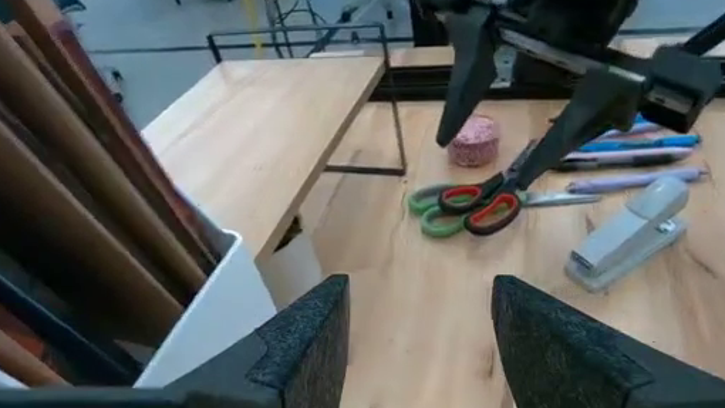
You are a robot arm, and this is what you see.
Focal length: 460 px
**Question:** Ignoring left-right and up-down, how far ahead of the fingers along the tool axis is the stapler seen at (627, 235)?
**Answer:** 270mm.

**Question:** In the left-right direction, how far is the stapler seen at (627, 235) from the fingers?
**Answer:** Right: 199mm.

**Question:** what's the forward distance to the scissors seen at (499, 229) from the fingertips along the gripper's axis
**Answer:** 318mm.

**Question:** Should the hand be moved left or right to match up with the scissors seen at (499, 229)?
**Answer:** Right.

